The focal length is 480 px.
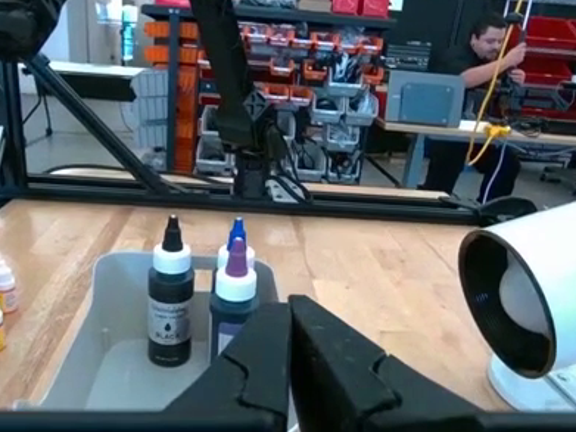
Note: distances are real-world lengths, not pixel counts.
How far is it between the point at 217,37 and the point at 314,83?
173.0cm

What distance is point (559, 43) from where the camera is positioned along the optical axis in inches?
149.01

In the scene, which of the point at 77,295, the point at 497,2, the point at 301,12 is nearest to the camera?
the point at 77,295

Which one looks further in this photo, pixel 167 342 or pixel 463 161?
pixel 463 161

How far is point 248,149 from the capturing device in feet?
2.33

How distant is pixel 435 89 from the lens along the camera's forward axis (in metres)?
2.23

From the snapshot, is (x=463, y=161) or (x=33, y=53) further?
(x=463, y=161)

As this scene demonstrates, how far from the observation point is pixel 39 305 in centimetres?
42.6

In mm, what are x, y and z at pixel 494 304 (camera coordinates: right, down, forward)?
(158, 69, 386)

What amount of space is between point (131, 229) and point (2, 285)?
0.754 ft

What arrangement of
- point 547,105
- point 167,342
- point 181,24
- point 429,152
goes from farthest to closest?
point 547,105
point 429,152
point 181,24
point 167,342

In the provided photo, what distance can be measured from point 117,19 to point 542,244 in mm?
4308

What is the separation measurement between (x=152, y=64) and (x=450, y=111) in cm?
153.2

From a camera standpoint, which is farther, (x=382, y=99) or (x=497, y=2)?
(x=497, y=2)

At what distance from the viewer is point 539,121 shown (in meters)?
2.51

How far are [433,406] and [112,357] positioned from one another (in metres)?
0.35

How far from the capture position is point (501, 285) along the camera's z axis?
0.38 meters

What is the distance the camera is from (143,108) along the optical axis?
2.65 meters

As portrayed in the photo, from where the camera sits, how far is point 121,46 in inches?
158.26

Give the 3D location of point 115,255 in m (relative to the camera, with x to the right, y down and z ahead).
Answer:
(-0.136, 0.031, 0.365)

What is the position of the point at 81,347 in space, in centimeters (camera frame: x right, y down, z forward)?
(-14.3, 9.1, 31.8)

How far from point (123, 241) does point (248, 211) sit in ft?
0.68

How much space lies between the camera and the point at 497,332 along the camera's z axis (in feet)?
1.24
